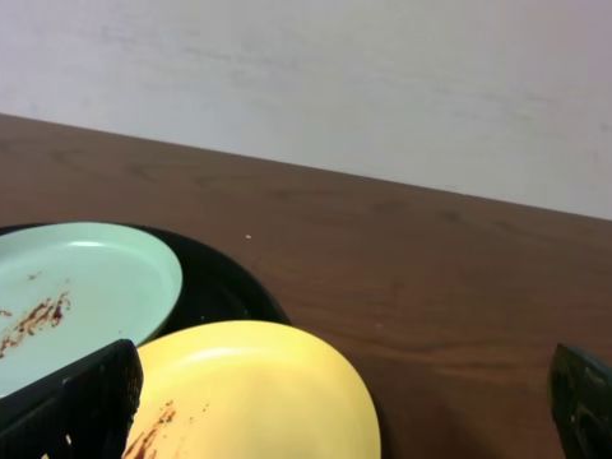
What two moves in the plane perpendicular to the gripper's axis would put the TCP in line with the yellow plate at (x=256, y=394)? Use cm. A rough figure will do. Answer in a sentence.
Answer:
It's 5 centimeters to the left and 13 centimeters down.
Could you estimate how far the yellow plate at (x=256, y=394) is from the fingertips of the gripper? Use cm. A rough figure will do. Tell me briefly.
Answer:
18 centimeters in a straight line.
